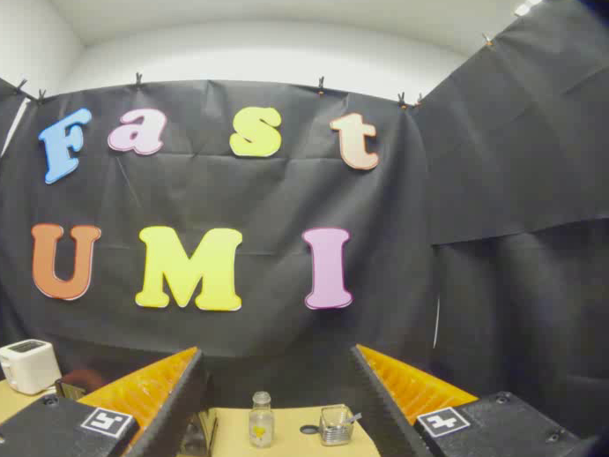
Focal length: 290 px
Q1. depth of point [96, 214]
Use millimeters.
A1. 812 millimeters

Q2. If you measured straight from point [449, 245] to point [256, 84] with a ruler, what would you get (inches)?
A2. 42.9 inches

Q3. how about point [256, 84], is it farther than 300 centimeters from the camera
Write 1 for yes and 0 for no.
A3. 0

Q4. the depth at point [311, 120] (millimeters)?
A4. 1116 millimeters

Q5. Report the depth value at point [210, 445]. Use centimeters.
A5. 45.9 centimeters

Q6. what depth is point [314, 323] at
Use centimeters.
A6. 91.8 centimeters

